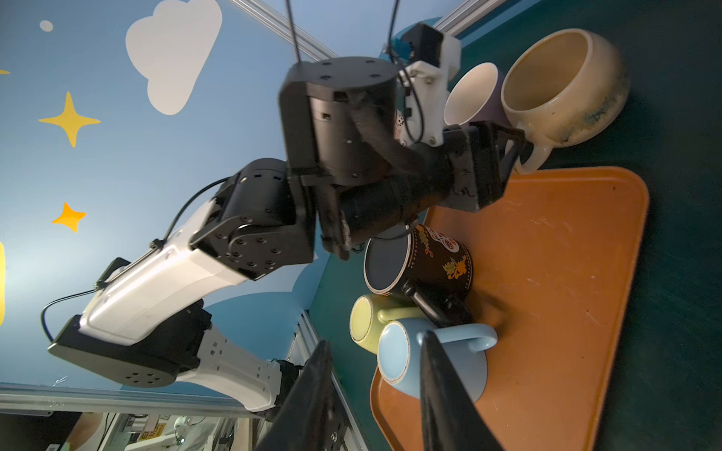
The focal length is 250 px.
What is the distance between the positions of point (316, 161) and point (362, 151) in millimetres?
31

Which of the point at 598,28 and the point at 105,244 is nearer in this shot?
the point at 598,28

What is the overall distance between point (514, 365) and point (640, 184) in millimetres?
198

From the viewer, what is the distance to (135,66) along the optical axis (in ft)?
1.904

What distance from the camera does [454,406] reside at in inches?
2.66

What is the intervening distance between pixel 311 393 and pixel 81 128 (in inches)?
32.89

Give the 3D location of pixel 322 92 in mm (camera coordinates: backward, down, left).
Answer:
(-134, -67, 21)

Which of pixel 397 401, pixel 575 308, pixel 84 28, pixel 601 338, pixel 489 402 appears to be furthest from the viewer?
pixel 84 28

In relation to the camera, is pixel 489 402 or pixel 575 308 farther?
pixel 489 402

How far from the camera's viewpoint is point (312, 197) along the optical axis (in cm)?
18.2

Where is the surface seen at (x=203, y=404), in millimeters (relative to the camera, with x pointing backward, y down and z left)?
(-721, 455, 432)

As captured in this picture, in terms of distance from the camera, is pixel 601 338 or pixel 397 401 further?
pixel 397 401

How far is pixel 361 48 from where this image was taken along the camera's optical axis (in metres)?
0.693

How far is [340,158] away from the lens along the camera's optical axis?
0.155 meters

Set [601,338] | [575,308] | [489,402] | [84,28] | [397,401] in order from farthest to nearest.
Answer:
[84,28]
[397,401]
[489,402]
[575,308]
[601,338]

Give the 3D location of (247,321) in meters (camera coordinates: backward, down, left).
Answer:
(-0.775, 0.264, 0.340)

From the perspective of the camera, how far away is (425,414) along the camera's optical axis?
0.277ft

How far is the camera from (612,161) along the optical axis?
0.828 feet

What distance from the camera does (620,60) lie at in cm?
22.0

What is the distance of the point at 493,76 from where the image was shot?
33.8cm

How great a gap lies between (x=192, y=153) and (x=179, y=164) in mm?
41

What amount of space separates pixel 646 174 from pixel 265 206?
330 mm

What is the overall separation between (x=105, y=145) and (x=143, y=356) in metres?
0.579
